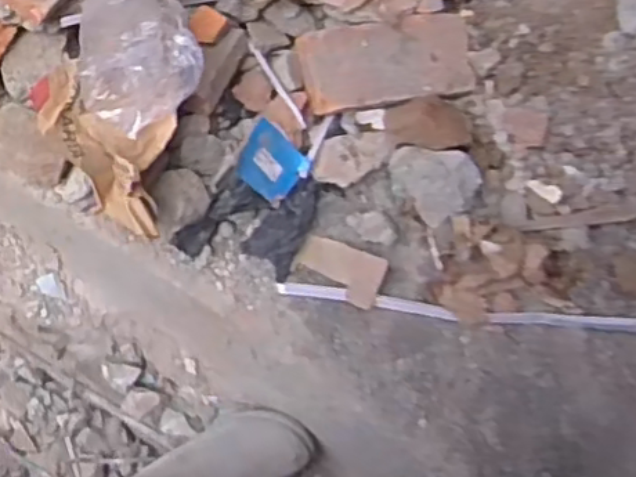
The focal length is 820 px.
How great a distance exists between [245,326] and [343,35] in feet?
1.205

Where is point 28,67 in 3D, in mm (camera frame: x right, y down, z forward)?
(-350, -207, 938)

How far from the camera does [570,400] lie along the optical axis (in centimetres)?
99.7

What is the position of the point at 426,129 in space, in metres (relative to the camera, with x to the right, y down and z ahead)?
(0.116, -0.129, 1.005)

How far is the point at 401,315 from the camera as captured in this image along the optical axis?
0.984m

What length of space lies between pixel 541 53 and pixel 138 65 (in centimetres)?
49.5

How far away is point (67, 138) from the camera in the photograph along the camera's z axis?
884 millimetres

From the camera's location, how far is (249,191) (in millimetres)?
955

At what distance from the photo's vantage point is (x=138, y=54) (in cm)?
81.5

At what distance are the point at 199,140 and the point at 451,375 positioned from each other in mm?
378

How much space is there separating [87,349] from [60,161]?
408 millimetres

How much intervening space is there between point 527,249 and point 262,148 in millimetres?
322

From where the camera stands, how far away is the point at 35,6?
2.871 feet

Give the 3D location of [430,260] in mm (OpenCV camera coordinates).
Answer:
(121, 24, 1035)

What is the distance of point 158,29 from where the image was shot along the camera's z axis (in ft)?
2.736

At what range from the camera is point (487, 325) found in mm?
1002

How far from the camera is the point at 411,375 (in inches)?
38.18
